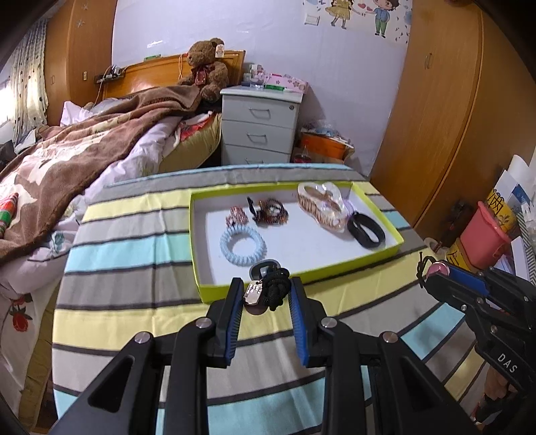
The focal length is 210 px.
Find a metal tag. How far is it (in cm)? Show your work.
Location: (252, 295)
Edges: (249, 305), (256, 280)
Size in the image = √((256 - 249)² + (305 - 280)²) = 26 px
Actual size ≈ 1.5 cm
Depth = focal length · actual size / size in the image = 210 · 1.5 / 26 = 12.1 cm
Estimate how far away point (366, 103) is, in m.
1.085
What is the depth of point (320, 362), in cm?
6.5
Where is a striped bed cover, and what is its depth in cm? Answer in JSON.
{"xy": [127, 281], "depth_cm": 19.4}
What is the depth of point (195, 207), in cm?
28.2
